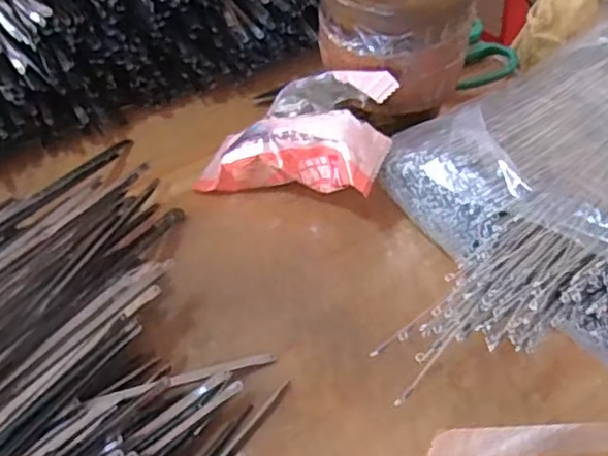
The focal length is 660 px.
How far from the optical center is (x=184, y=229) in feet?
1.267

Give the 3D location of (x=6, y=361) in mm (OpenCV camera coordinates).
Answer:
(-122, 55, 273)

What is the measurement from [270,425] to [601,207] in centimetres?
17.8

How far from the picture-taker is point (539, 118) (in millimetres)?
340

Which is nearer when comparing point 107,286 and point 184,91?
point 107,286

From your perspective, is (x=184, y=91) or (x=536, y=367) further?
(x=184, y=91)

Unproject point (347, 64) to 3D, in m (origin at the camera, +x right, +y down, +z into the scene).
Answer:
(0.024, -0.092, 0.370)

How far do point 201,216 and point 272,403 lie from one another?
128 mm

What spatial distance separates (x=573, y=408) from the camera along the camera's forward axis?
30.8 cm

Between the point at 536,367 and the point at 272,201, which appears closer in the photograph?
the point at 536,367

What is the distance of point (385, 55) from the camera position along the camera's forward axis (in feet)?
1.160

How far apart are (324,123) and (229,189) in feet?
0.265

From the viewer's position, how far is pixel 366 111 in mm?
404

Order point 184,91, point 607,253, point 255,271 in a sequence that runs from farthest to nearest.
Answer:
1. point 184,91
2. point 255,271
3. point 607,253

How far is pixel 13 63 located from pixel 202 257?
16.2cm

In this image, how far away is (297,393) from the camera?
1.035ft

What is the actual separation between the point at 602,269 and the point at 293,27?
27.8 cm

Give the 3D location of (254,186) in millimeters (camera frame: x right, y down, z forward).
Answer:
(-30, -25, 397)

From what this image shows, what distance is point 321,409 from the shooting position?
310 millimetres

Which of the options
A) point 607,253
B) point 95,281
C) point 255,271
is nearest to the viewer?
point 607,253

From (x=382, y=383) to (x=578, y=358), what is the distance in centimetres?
9.6

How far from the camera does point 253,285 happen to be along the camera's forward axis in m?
0.359

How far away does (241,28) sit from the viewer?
0.428 metres
